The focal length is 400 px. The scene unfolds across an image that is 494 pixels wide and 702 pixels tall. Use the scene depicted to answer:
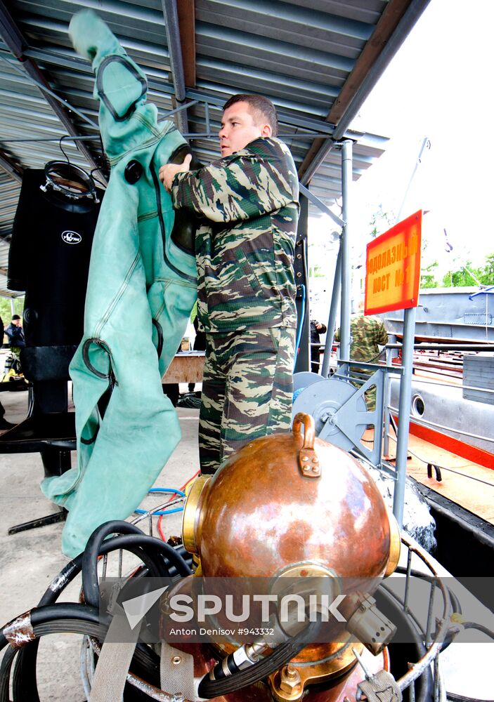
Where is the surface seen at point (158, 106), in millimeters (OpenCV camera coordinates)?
(-790, -2186, 3576)

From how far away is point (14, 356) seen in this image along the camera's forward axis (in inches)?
380

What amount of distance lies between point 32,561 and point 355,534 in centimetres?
192

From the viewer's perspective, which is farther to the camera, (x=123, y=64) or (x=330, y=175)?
(x=330, y=175)

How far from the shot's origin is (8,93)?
3.62m

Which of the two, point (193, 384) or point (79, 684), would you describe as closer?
point (79, 684)

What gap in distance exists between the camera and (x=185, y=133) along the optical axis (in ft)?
12.1

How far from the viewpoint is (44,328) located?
8.06 ft

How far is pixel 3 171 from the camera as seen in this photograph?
537cm

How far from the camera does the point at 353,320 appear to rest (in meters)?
5.96

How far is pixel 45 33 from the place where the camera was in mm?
2830

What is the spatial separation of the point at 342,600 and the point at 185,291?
49.0 inches

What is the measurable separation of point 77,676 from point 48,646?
20cm

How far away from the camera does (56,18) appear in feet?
8.81

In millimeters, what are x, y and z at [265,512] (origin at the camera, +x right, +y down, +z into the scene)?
(29, 251, 620)

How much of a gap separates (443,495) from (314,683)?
335cm

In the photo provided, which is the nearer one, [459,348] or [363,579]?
[363,579]

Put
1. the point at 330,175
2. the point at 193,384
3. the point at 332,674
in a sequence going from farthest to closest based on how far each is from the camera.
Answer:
1. the point at 193,384
2. the point at 330,175
3. the point at 332,674

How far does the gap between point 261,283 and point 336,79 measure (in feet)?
7.56

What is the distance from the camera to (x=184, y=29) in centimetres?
247

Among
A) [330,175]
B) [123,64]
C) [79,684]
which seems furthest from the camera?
[330,175]

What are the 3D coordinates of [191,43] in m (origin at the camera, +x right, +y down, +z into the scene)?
(-0.36, -1.99, 2.59)

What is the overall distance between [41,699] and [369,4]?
335cm
